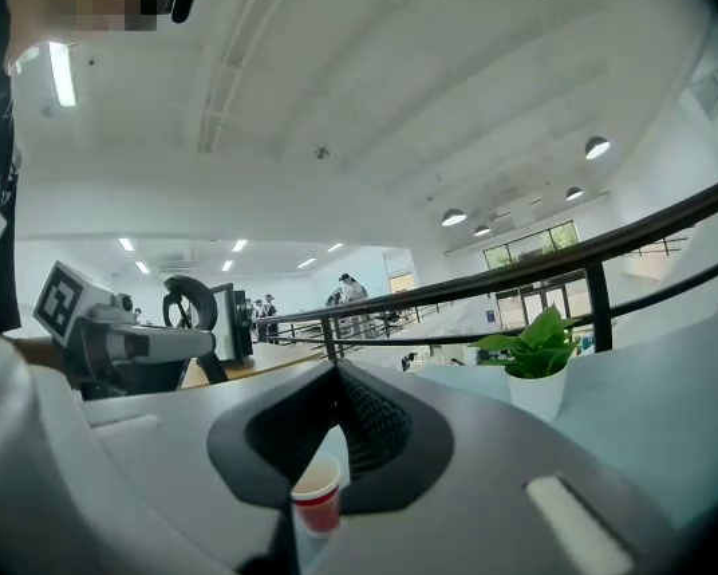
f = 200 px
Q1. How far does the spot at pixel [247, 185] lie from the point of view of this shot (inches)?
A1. 100.3

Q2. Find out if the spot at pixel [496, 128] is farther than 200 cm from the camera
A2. Yes.

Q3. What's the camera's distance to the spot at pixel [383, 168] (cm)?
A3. 391.4

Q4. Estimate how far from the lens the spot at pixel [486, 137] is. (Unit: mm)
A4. 3146

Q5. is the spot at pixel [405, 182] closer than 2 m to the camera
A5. No.

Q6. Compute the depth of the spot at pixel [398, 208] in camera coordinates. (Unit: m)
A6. 5.212

